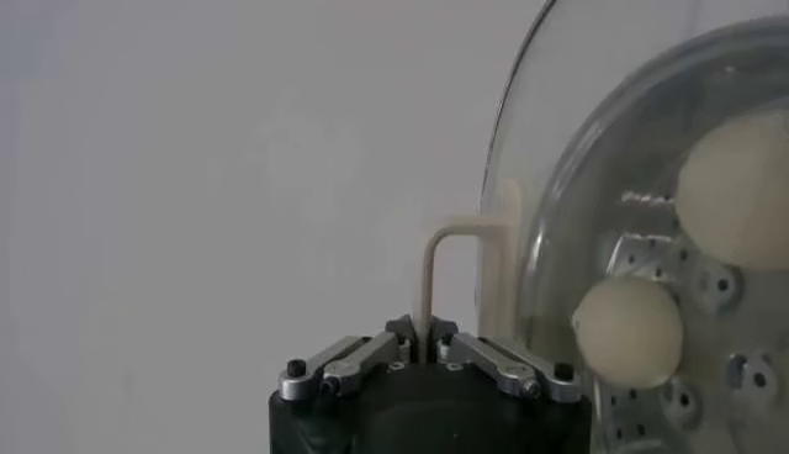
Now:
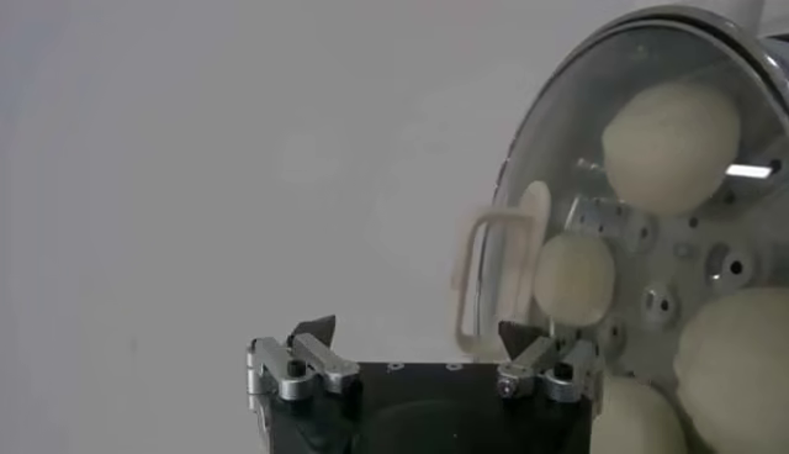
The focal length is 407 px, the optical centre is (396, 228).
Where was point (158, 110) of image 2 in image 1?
[152, 137]
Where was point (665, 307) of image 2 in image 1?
[761, 383]
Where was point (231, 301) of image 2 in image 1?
[232, 342]
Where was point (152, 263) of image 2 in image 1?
[146, 301]
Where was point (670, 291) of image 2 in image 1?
[767, 363]
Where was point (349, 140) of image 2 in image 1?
[359, 165]
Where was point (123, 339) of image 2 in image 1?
[115, 385]
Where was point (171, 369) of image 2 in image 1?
[168, 416]
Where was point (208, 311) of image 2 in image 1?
[208, 353]
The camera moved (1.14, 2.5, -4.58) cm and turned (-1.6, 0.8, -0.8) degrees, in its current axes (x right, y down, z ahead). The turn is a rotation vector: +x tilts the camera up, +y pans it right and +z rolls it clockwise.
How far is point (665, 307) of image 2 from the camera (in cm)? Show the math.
In image 1: (761, 383)
Lens distortion: small
Without the rotation = (761, 383) rotated by (1.6, -0.8, 0.8) degrees = (745, 373)
Shift in x = 745 − 665 = 80 px
Pixels from centre = 745 − 396 = 349 px
Depth = (focal length × move right − pixels from centre × move ahead) / shift = (407 × 1.14 − 349 × (-4.58)) / 80 = (463.98 − (-1598.42)) / 80 = 2062.4 / 80 = 25.8 cm
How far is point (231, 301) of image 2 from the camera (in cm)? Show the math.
In image 1: (232, 342)
Lens distortion: small
Without the rotation = (232, 342) rotated by (1.6, -0.8, 0.8) degrees = (225, 328)
Shift in y = 328 − 301 = 27 px
Pixels from centre = 328 − 228 = 100 px
Depth = (focal length × move down − pixels from centre × move ahead) / shift = (407 × 2.5 − 100 × (-4.58)) / 27 = (1017.5 − (-458)) / 27 = 1475.5 / 27 = 54.6 cm
